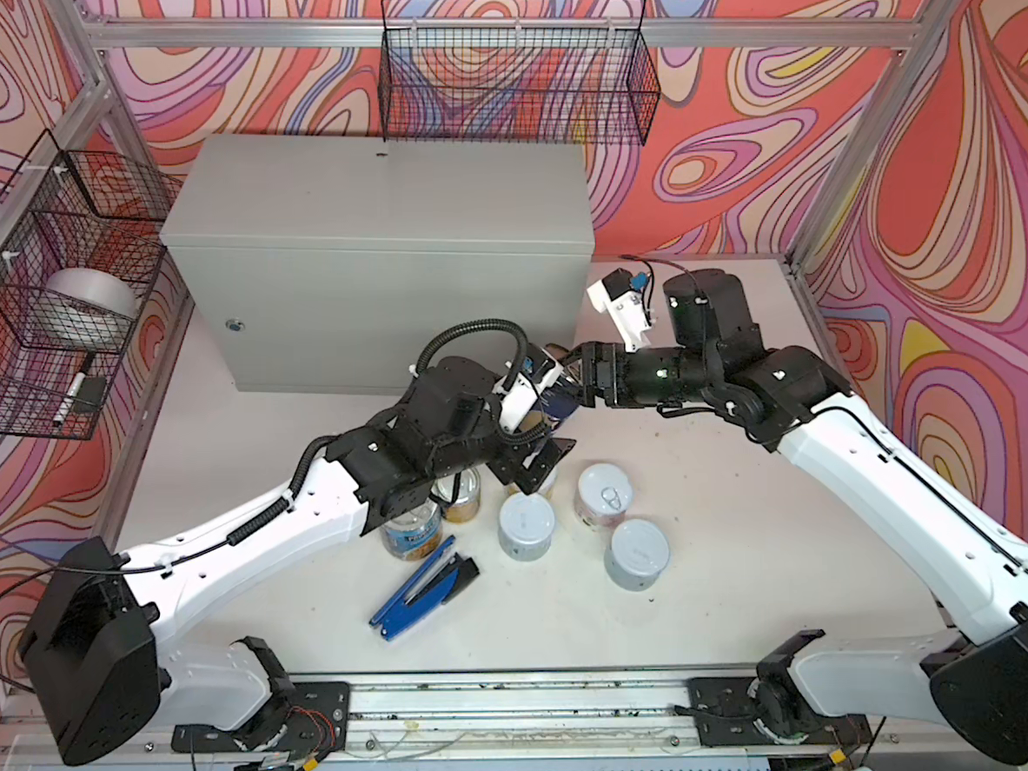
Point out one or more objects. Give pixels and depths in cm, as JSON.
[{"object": "aluminium front rail", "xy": [426, 745], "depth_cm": 73.4}, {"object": "white tape roll", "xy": [77, 304], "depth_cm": 69.8}]
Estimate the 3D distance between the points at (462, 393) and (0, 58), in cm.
71.3
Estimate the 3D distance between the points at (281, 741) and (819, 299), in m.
1.16
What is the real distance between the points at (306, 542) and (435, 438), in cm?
14.1
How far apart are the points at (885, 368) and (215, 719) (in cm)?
105.8
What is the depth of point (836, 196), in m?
1.17
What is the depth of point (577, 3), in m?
0.94
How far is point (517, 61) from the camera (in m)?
1.00
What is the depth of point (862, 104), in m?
1.05
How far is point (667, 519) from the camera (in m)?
0.90
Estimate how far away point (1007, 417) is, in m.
0.79
